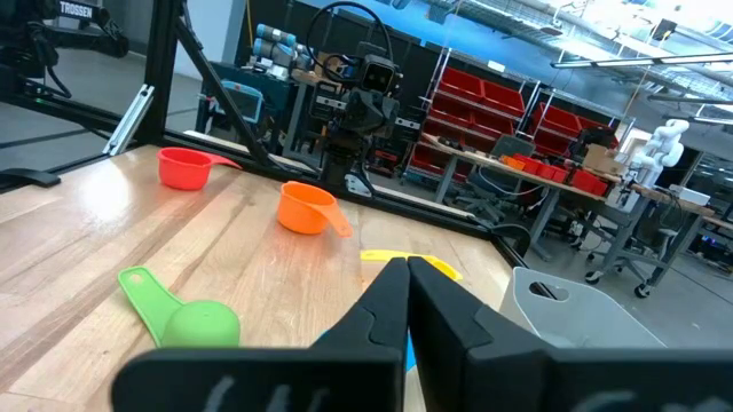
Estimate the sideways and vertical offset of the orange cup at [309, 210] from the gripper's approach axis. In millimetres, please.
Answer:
Left by 93 millimetres, down by 129 millimetres.
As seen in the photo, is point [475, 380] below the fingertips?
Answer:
Yes.
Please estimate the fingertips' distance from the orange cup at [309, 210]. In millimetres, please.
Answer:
Roughly 422 millimetres.
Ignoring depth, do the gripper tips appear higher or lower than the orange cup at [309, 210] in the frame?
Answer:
Lower.
